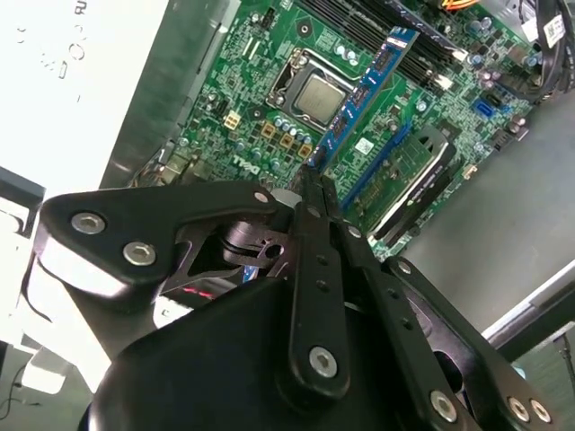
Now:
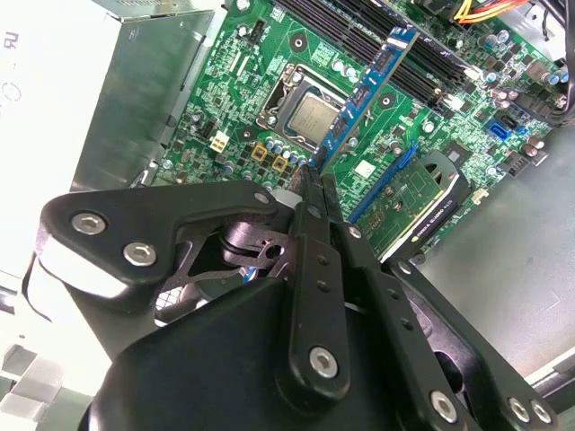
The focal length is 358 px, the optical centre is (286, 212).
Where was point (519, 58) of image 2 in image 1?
[501, 43]
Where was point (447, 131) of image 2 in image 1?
[439, 110]
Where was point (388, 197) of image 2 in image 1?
[385, 170]
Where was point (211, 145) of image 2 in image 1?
[225, 123]
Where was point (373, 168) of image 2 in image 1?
[371, 145]
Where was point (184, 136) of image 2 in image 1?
[200, 115]
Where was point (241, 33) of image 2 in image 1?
[253, 20]
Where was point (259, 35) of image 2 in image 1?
[269, 22]
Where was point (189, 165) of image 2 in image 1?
[203, 143]
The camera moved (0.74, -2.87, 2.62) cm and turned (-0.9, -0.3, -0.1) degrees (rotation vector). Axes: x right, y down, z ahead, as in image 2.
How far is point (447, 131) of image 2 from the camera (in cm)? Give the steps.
In image 1: (439, 110)
Lens distortion: small
Corrected for the turn = (439, 110) rotated by (0.9, 0.3, 0.1) degrees = (442, 104)
Disparity in y = 104 - 131 = -27 px
Pixels from centre = 104 - 212 = -108 px
Depth = (focal length * move down - pixels from centre * move ahead) / disparity = (358 * (-2.87) - (-108) * 2.62) / (-27) = (-1027.46 - (-282.96)) / (-27) = -744.5 / (-27) = 27.6 cm
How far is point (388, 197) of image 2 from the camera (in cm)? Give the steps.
In image 1: (385, 170)
Lens distortion: small
Corrected for the turn = (385, 170) rotated by (0.9, 0.3, 0.1) degrees = (387, 164)
Disparity in y = 164 - 197 = -33 px
Pixels from centre = 164 - 212 = -48 px
Depth = (focal length * move down - pixels from centre * move ahead) / disparity = (358 * (-2.87) - (-48) * 2.62) / (-33) = (-1027.46 - (-125.76)) / (-33) = -901.7 / (-33) = 27.3 cm
